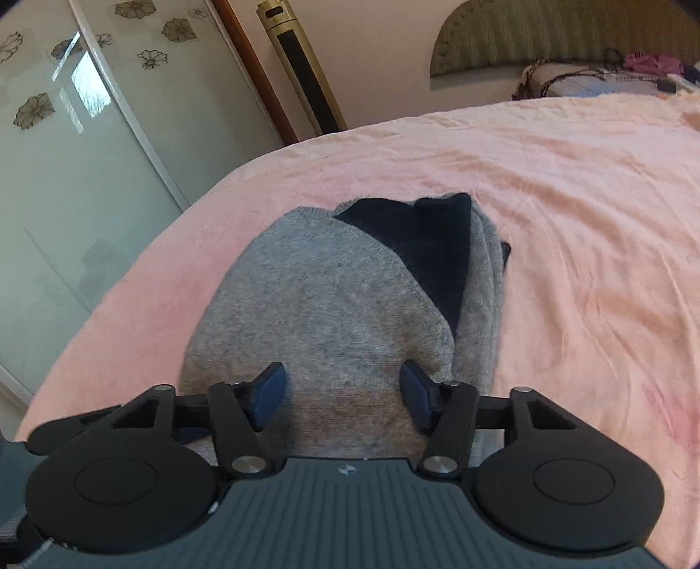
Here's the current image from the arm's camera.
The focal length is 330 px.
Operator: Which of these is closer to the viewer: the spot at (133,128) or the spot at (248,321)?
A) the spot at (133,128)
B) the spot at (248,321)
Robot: B
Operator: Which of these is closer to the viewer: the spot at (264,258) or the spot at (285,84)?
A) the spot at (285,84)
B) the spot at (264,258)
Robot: B
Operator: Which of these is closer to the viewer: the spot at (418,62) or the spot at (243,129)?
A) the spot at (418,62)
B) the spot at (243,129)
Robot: A
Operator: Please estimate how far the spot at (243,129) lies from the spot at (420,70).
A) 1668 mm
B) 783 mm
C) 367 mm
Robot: B
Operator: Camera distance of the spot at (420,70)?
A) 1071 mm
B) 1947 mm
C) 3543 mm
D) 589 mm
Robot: A
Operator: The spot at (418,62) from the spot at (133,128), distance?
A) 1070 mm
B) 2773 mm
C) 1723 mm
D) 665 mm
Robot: A
